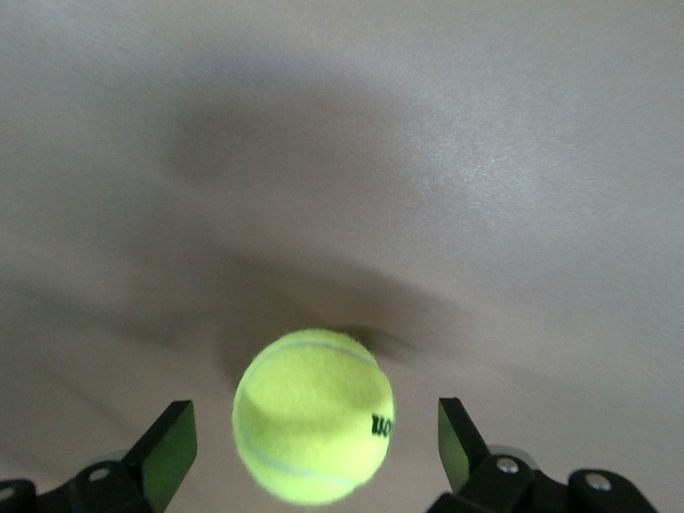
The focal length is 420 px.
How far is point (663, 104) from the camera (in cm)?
16.2
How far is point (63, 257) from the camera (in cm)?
19.5
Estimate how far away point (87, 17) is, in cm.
16.5
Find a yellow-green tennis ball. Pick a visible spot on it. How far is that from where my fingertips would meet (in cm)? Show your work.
Where the fingertips would meet: pixel (317, 408), depth ≈ 16.4 cm
Yellow-green tennis ball: pixel (314, 401), depth ≈ 14.9 cm
Forward = object depth - fingertip depth = 14.9 - 16.4 = -1.5 cm
Right of the fingertips ≈ 0.0 cm
Down from the fingertips ≈ -0.8 cm
Straight-line distance = √(forward² + right² + down²) = √((-1.5)² + 0.0² + (-0.8)²) = 1.7 cm
